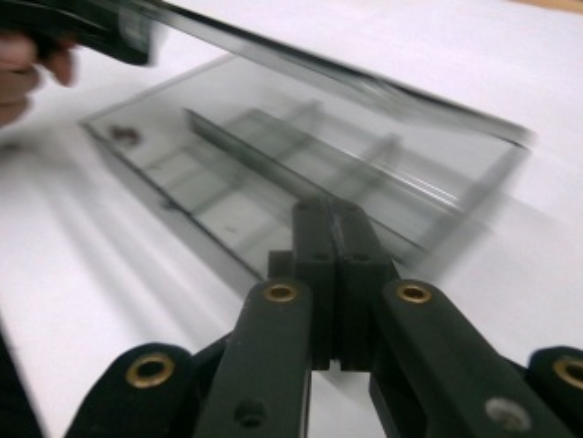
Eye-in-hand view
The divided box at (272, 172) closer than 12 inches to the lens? yep
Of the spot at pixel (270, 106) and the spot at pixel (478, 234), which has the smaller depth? the spot at pixel (478, 234)
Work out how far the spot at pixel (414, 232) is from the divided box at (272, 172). approx. 3.4 inches
